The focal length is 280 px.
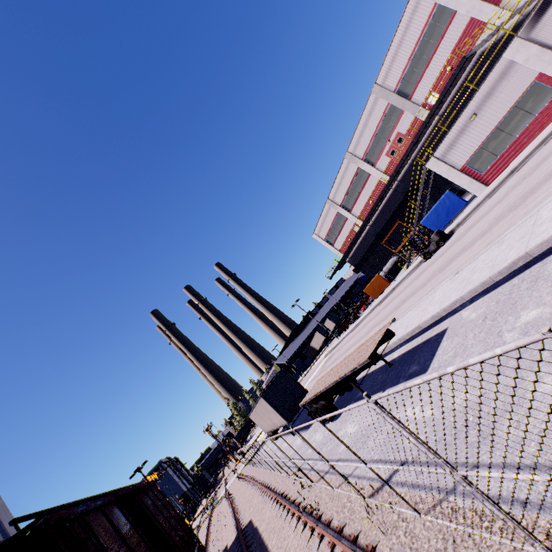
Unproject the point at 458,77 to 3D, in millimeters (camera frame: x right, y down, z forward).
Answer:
(16637, -18132, 25172)

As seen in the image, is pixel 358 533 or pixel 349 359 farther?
pixel 349 359

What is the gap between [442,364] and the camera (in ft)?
27.2

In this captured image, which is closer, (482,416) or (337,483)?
(482,416)

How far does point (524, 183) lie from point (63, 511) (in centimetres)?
2141

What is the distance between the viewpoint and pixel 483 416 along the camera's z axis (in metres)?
5.30

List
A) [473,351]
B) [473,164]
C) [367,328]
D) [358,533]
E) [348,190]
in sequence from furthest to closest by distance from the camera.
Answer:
1. [348,190]
2. [367,328]
3. [473,164]
4. [473,351]
5. [358,533]

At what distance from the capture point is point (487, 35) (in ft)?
68.3

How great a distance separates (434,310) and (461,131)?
1782 cm

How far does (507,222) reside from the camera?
1184 cm

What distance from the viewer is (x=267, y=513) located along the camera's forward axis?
1155 centimetres

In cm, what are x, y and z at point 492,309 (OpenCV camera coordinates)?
(628, 96, 800)

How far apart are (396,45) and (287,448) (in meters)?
37.5

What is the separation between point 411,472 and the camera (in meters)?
5.43

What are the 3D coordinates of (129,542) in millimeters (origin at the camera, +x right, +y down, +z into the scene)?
(-4175, 7624, 7883)

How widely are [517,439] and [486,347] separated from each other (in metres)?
3.46

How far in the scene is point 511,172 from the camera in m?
17.9

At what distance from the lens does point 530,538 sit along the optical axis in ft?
8.61

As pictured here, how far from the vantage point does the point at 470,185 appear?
22.6 meters

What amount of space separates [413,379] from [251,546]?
28.8 ft

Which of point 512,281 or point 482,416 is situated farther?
point 512,281

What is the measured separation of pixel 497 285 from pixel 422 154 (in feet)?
91.1

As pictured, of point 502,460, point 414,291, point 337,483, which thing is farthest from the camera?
point 414,291
